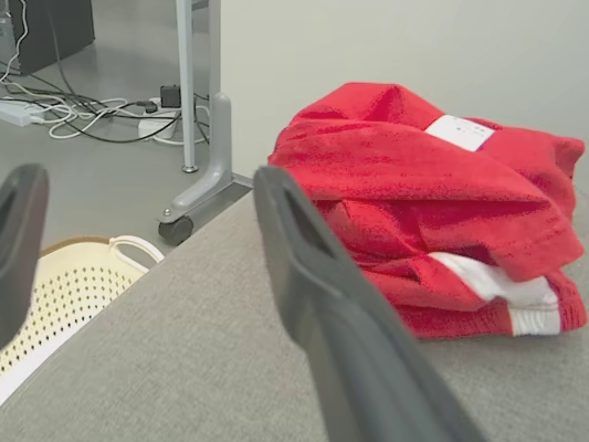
Where in the image do you see the dark computer tower, and how far from the camera (in cm)? If something is missing from the image, reply 'not visible'.
column 31, row 17, 165.4 cm
Estimate how far from the lens the spot at column 480, row 378 is. (in cm) Digits only.
30.7
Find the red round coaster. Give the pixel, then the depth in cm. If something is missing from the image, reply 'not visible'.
not visible
